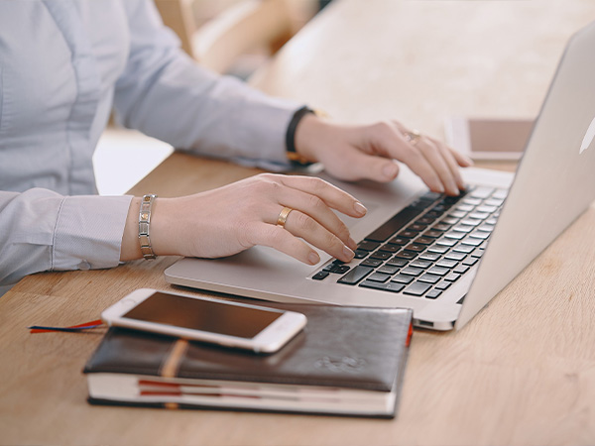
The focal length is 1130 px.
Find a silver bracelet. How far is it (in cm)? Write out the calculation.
Location: (146, 226)
Edges: (146, 195), (146, 259)
Apparent size = 259 − 195 = 64 px
True size ≈ 5.1 cm
Distance = focal length × true size ÷ apparent size = 1130 × 5.1 ÷ 64 = 90.0 cm
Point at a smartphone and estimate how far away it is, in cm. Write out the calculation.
Location: (206, 320)
Edges: (107, 308), (299, 330)
Apparent size = √((299 − 107)² + (330 − 308)²) = 193 px
True size ≈ 13.0 cm
Distance = focal length × true size ÷ apparent size = 1130 × 13.0 ÷ 193 = 76.1 cm
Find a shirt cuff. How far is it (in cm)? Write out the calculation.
Location: (89, 232)
Edges: (58, 270), (125, 195)
Apparent size = √((125 − 58)² + (270 − 195)²) = 101 px
True size ≈ 8.0 cm
Distance = focal length × true size ÷ apparent size = 1130 × 8.0 ÷ 101 = 89.5 cm
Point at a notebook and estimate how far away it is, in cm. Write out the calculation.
Location: (262, 381)
Edges: (86, 375), (405, 360)
Apparent size = √((405 − 86)² + (375 − 360)²) = 319 px
True size ≈ 20.6 cm
Distance = focal length × true size ÷ apparent size = 1130 × 20.6 ÷ 319 = 73.0 cm
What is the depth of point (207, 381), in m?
0.73
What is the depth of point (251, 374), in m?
0.72
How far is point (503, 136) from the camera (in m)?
1.23
